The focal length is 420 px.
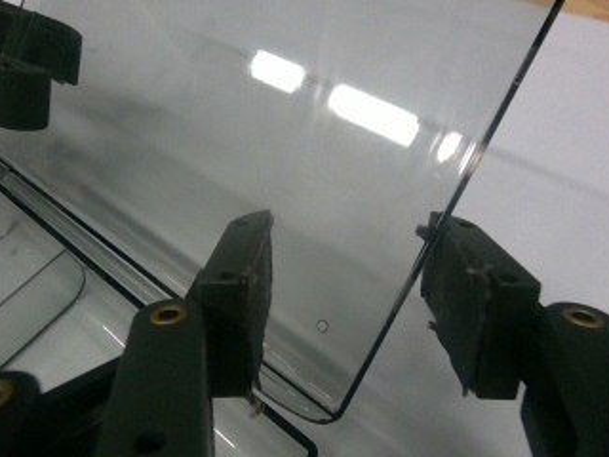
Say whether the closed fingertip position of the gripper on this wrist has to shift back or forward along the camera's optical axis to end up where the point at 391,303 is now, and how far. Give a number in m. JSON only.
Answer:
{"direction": "forward", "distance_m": 0.048}

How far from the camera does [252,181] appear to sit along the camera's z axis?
20.3 centimetres

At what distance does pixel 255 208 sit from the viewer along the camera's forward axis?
0.634 feet

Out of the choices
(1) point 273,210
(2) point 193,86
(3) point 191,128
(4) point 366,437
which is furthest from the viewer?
(2) point 193,86

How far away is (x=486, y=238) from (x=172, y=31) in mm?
281

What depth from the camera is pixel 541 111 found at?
0.214 meters

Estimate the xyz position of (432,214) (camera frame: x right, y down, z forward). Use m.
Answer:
(0.056, -0.006, 0.181)

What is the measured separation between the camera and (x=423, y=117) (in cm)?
21.9

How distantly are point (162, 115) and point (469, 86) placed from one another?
17.4 cm

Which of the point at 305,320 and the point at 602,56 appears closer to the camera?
the point at 305,320

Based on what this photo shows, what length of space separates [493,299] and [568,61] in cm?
22.9

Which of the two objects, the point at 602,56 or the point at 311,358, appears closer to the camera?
the point at 311,358

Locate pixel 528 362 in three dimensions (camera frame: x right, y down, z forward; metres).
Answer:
(0.039, 0.023, 0.071)

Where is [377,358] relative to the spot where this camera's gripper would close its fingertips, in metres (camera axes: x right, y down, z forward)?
(0.017, 0.041, 0.036)

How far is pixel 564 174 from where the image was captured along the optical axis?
7.45 inches

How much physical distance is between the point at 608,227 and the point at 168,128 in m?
0.219

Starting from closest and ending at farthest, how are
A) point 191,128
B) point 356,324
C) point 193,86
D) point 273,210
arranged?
point 356,324 → point 273,210 → point 191,128 → point 193,86

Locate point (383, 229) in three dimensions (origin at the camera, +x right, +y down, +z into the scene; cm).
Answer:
(3.4, 0.0, 18.0)

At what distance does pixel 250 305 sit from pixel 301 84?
0.638 feet

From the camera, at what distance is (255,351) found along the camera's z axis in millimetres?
81

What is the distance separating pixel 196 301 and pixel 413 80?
20.7 cm

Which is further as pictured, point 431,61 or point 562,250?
point 431,61

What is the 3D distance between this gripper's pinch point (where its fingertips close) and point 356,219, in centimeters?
7.4

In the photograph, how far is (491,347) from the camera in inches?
2.91

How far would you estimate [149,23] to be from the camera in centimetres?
30.0

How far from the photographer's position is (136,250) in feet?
0.609

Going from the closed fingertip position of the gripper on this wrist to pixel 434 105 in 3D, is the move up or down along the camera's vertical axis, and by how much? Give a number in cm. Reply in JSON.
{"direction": "up", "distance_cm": 7.3}
